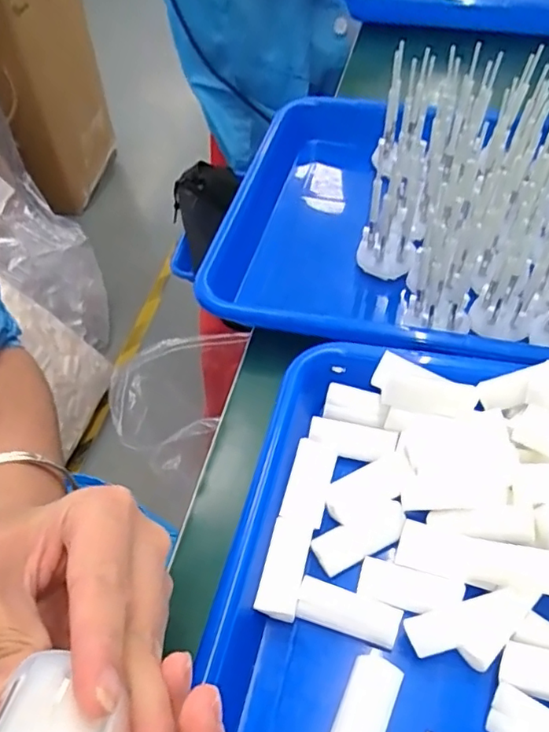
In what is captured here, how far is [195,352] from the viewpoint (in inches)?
38.50

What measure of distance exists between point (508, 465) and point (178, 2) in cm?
111.1

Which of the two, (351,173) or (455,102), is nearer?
(455,102)

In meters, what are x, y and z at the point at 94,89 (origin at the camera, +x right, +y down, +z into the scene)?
(-0.505, -0.735, 1.852)

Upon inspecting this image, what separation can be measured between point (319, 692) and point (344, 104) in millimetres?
434

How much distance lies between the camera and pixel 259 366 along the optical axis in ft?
1.234

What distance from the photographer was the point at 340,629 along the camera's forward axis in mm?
221

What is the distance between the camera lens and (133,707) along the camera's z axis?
131mm

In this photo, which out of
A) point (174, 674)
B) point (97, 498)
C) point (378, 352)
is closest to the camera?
point (174, 674)

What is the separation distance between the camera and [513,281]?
0.346 meters

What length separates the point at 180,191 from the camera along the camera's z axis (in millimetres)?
882

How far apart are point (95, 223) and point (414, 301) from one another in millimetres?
2066

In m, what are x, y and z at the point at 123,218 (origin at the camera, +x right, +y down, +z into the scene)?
(-0.530, -0.472, 2.192)

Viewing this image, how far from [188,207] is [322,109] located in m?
0.400

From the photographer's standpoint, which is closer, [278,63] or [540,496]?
[540,496]

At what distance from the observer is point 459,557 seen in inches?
8.95

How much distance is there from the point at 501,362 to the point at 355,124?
26.8 cm

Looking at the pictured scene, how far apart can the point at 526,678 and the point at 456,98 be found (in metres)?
0.388

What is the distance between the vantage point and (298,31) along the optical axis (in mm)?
1023

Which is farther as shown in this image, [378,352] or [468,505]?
[378,352]

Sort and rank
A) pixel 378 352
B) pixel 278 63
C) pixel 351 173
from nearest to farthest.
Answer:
1. pixel 378 352
2. pixel 351 173
3. pixel 278 63

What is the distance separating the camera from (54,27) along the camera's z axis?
1.616 metres

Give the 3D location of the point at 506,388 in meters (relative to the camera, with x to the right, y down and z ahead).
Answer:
(0.112, 0.015, 0.266)
